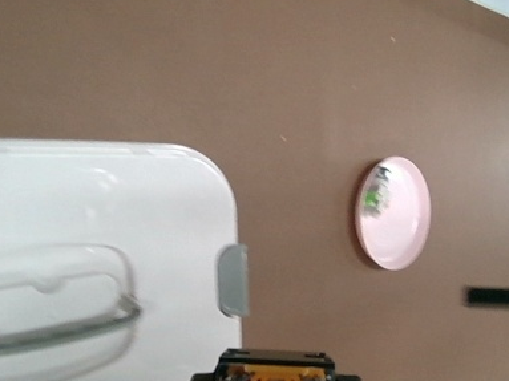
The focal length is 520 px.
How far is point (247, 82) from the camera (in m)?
0.639
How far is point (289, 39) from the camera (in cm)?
68.1
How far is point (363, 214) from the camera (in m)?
0.782
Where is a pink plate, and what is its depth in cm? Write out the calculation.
Position in the image: (392, 207)
Edge pixels: (393, 157), (393, 270)
Size in the image = 270 − 157 = 113 px
Physical size ≈ 18.2 cm
Depth = focal length × physical size / size in the image = 520 × 18.2 / 113 = 83.8 cm
